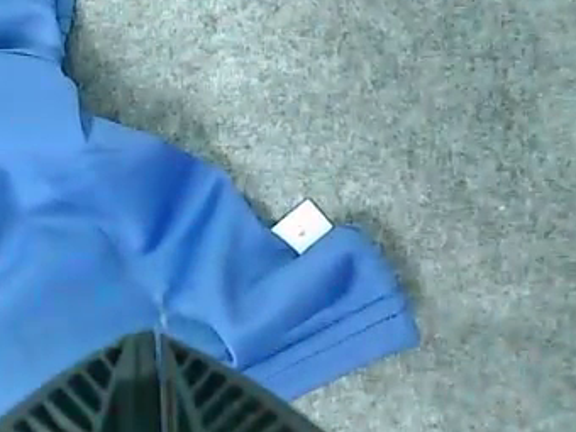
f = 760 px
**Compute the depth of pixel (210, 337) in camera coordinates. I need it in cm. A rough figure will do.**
23

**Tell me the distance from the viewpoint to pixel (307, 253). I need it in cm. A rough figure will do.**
24

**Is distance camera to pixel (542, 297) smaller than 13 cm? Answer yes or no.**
no

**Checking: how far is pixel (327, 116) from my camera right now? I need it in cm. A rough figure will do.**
26

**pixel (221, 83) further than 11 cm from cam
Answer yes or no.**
yes

